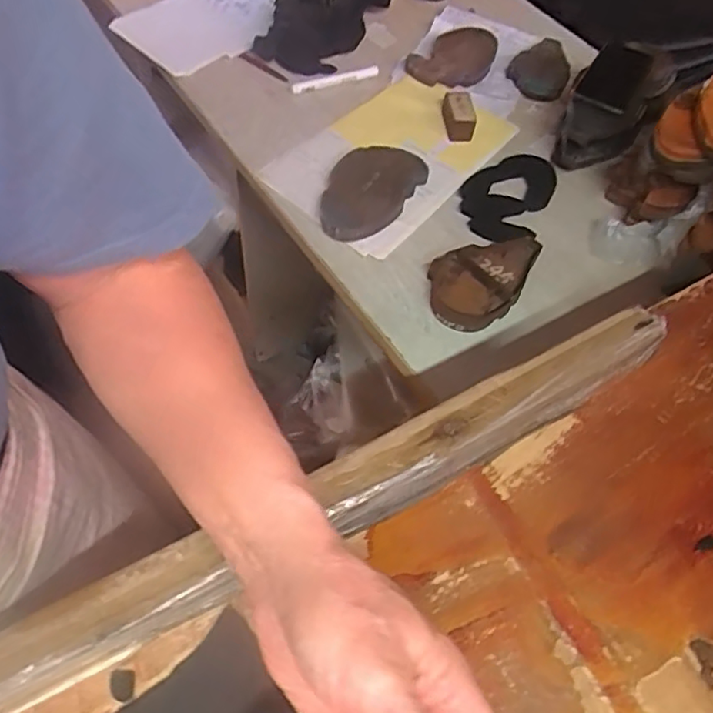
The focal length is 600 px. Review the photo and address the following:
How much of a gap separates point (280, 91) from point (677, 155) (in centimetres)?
55.9

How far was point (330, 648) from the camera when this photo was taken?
0.760 feet

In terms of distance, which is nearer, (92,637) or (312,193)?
(92,637)

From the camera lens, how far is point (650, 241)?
78.2 cm

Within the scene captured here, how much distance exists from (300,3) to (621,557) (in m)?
0.890

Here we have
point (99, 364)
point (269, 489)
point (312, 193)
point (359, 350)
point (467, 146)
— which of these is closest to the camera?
point (269, 489)

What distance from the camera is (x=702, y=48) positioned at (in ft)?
4.070

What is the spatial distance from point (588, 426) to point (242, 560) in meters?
0.259

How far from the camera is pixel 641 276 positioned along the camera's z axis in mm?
765

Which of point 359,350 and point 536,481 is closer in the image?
point 536,481

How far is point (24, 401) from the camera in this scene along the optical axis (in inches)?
16.39

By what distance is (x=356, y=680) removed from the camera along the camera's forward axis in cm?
22.7

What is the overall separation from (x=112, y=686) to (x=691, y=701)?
313 mm

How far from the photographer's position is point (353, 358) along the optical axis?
3.931 feet

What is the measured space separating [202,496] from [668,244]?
695 millimetres

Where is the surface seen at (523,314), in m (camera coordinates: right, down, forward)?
(0.199, -0.050, 0.713)

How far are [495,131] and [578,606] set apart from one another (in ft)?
2.352

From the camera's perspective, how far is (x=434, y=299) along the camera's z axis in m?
0.700

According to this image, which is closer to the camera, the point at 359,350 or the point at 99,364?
the point at 99,364

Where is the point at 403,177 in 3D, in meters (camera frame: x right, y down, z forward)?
(0.063, -0.237, 0.792)

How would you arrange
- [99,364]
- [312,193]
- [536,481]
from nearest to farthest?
[99,364], [536,481], [312,193]

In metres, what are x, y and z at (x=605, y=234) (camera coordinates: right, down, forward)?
(0.331, -0.162, 0.795)

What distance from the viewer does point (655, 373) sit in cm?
44.1
